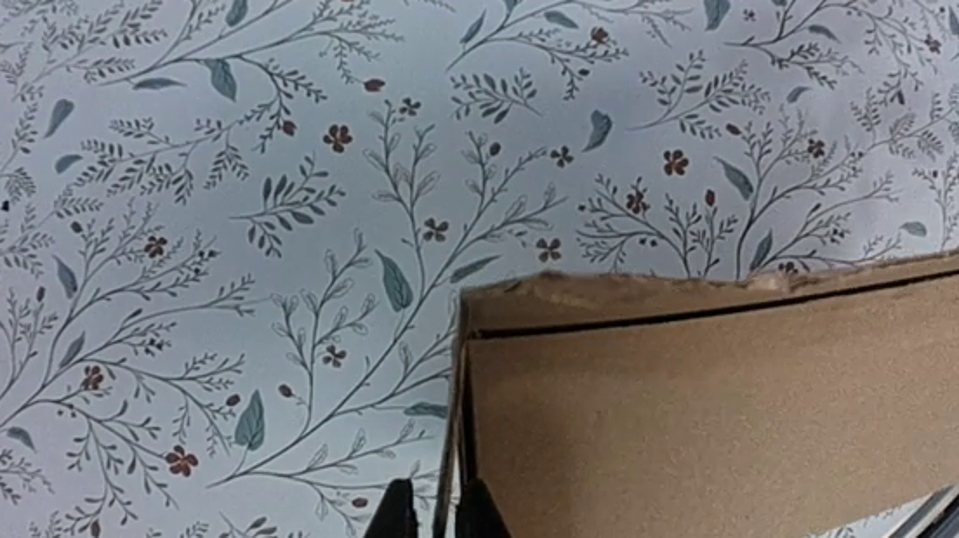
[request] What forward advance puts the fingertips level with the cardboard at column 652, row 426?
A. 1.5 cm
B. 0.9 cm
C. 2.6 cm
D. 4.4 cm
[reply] C.
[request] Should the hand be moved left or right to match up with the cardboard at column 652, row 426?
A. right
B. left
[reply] A.
